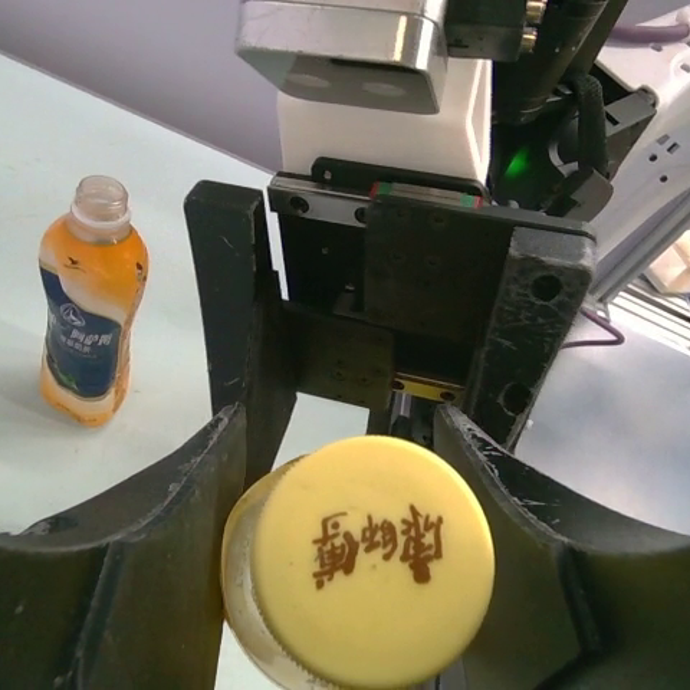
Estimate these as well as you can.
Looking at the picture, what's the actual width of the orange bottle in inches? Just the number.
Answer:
2.2
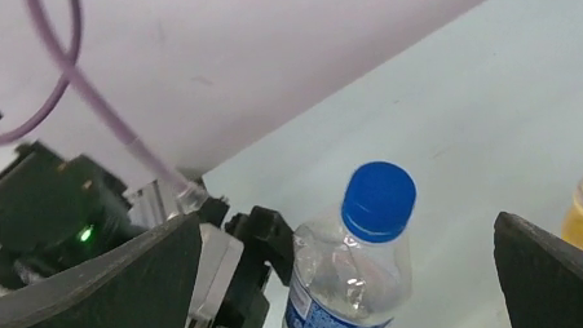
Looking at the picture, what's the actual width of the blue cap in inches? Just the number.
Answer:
1.1
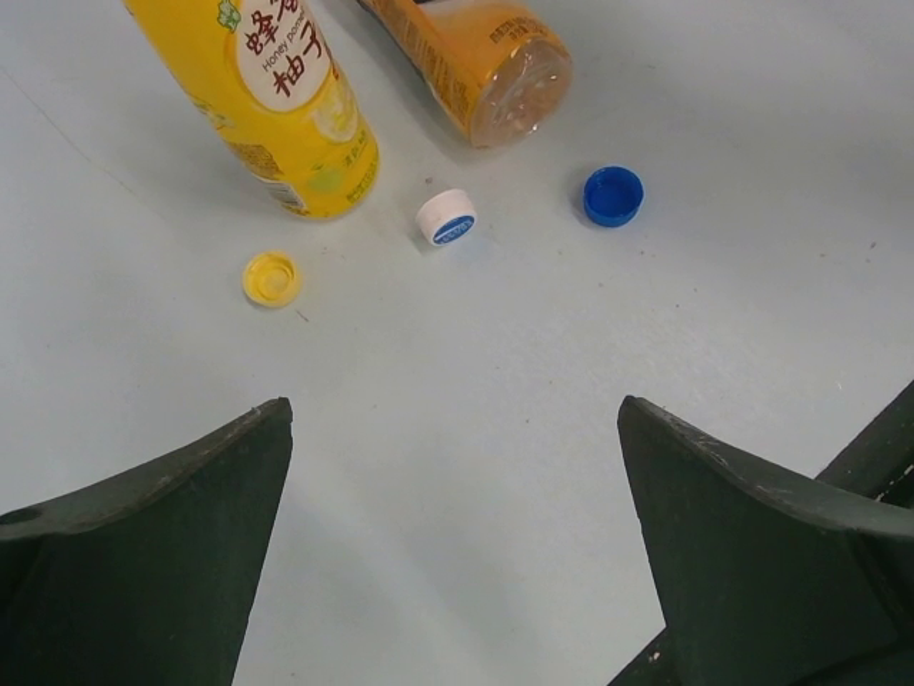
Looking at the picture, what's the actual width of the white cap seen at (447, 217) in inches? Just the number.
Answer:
1.2
